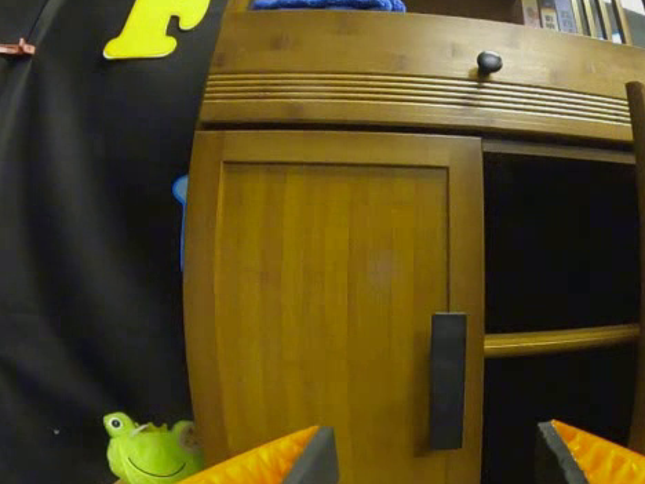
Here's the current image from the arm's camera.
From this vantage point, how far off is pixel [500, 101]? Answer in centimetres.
Depth: 39.3cm.
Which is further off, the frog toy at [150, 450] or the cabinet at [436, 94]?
That would be the frog toy.
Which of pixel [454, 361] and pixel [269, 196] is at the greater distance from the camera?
I'd go with pixel [269, 196].
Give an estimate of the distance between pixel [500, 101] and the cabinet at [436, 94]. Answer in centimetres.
I'd say 6.7cm.
